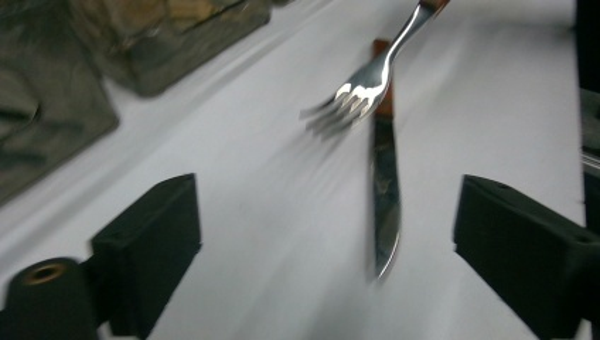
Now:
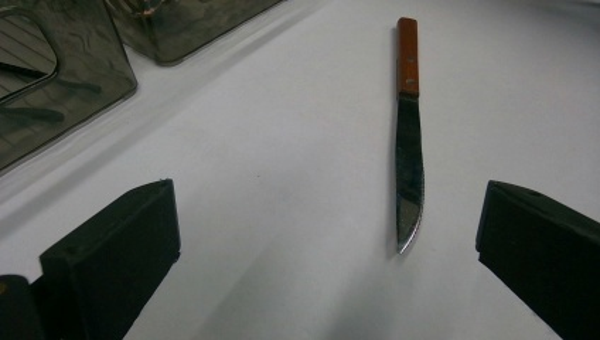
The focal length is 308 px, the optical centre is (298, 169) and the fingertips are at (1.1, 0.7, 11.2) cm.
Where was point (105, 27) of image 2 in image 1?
[84, 66]
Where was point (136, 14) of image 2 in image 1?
[115, 48]
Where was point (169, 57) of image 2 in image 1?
[149, 89]
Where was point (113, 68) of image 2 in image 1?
[95, 105]
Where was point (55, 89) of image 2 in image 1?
[37, 131]
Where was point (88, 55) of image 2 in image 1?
[69, 95]
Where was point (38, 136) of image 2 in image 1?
[21, 177]
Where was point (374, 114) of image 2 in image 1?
[351, 137]
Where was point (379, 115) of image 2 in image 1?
[356, 138]
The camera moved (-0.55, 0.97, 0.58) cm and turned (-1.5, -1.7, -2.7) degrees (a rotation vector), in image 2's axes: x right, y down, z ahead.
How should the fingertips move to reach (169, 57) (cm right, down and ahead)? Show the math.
Same point in image 1: (149, 89)
Lens distortion: small
Corrected for the turn = (149, 89) rotated by (1.5, 1.7, 2.7) degrees = (163, 75)
Shift in y = 75 - 57 = 18 px
Pixels from centre = 75 - 169 = -94 px
Depth = (focal length * move down - pixels from centre * move ahead) / shift = (308 * 0.97 - (-94) * 0.58) / 18 = (298.76 - (-54.52)) / 18 = 353.28 / 18 = 19.6 cm
Right of the camera: about -8.4 cm
Down from the camera: about -7.2 cm
From the fingertips = (right, down, depth) - fingertips = (-8.4, -7.2, 19.6) - (1.1, 0.7, 11.2) = (-9.5, -7.9, 8.4) cm
Is that point where the fingertips would close? no
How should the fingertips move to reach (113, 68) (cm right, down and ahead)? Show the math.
Same point in image 1: (95, 105)
Lens distortion: small
Corrected for the turn = (95, 105) rotated by (1.5, 1.7, 2.7) degrees = (110, 89)
Shift in y = 89 - 68 = 21 px
Pixels from centre = 89 - 169 = -80 px
Depth = (focal length * move down - pixels from centre * move ahead) / shift = (308 * 0.97 - (-80) * 0.58) / 21 = (298.76 - (-46.4)) / 21 = 345.16 / 21 = 16.4 cm
Right of the camera: about -10.0 cm
Down from the camera: about -5.4 cm
From the fingertips = (right, down, depth) - fingertips = (-10.0, -5.4, 16.4) - (1.1, 0.7, 11.2) = (-11.1, -6.1, 5.2) cm
Is that point where the fingertips would close? no
